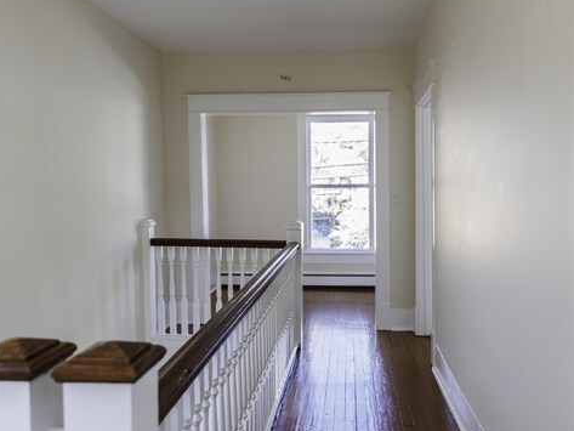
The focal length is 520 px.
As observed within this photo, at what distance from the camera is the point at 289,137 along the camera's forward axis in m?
6.95

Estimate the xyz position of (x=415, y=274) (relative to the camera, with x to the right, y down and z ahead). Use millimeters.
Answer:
(1157, 535, 4630)

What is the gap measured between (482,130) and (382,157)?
2407 mm

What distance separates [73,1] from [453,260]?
284cm

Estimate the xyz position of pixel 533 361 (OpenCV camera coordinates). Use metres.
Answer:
(0.81, 0.48, 1.67)

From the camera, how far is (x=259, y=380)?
7.78 ft

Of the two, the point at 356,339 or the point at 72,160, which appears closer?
the point at 72,160

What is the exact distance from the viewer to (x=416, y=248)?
4.55 meters

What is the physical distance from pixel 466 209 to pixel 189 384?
182 cm

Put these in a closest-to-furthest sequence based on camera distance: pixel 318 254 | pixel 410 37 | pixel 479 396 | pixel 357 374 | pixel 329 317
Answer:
pixel 479 396 → pixel 357 374 → pixel 410 37 → pixel 329 317 → pixel 318 254

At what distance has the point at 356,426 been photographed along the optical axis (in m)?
2.76

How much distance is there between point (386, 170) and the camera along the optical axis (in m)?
4.69

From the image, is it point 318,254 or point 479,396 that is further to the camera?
point 318,254

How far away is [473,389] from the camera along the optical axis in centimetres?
248

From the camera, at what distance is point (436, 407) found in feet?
9.82

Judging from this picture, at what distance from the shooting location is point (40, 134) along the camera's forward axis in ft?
9.76

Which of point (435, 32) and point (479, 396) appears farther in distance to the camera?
point (435, 32)

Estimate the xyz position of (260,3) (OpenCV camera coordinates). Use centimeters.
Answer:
(-18, -143, 355)

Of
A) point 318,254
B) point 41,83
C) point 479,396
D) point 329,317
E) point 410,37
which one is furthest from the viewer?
point 318,254

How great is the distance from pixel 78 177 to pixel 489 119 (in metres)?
2.49

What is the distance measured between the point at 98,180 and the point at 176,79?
164 cm

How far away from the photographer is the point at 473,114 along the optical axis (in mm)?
2414

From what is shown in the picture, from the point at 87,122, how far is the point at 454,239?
8.06 feet
